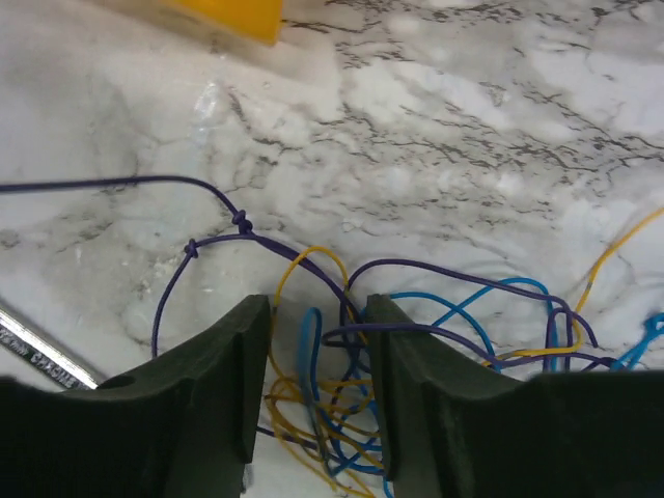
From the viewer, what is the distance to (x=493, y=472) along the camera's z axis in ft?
0.157

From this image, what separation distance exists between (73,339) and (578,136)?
20.4 centimetres

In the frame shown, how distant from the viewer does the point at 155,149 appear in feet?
0.474

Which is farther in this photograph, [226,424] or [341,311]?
[341,311]

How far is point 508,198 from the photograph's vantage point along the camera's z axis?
14.8 centimetres

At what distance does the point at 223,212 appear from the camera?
14.8 centimetres

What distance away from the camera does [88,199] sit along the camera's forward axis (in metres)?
0.147

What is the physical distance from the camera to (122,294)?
15.3 centimetres

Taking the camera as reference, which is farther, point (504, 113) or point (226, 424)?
point (504, 113)

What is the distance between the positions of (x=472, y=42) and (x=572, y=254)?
0.085m

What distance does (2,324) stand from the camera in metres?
0.153

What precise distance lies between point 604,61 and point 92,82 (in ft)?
0.586

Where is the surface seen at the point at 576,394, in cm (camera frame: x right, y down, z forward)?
(2.0, 1.2, 3.3)

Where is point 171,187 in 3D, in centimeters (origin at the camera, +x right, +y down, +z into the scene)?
(-5.9, -2.3, 14.7)

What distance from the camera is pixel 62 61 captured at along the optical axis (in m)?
0.139

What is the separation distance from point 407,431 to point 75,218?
136 mm
